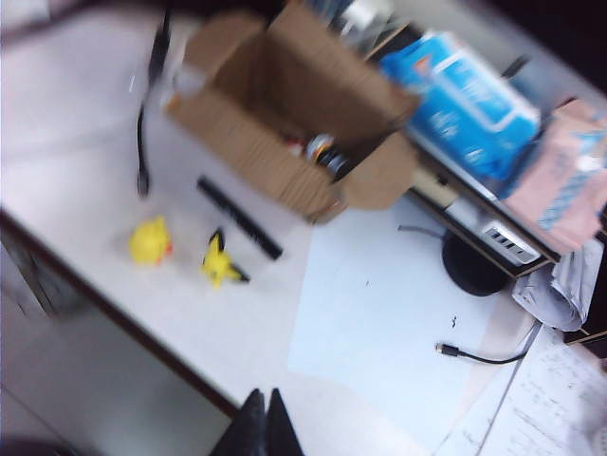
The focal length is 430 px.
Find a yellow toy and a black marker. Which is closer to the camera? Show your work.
Yellow toy: pixel (150, 244), depth ≈ 45.4 cm
Black marker: pixel (207, 187), depth ≈ 54.5 cm
Compare the depths: 45.4 < 54.5
Closer: yellow toy
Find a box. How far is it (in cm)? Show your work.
Pixel: (283, 80)
Opposite edges: (199, 31), (400, 195)
Apparent size = √((400 - 199)² + (195 - 31)²) = 259 px
Real size ≈ 29.3 cm
Depth = focal length · real size / apparent size = 430 · 29.3 / 259 = 48.6 cm
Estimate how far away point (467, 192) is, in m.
0.559
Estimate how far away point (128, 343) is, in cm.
111.7
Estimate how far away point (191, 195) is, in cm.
54.4
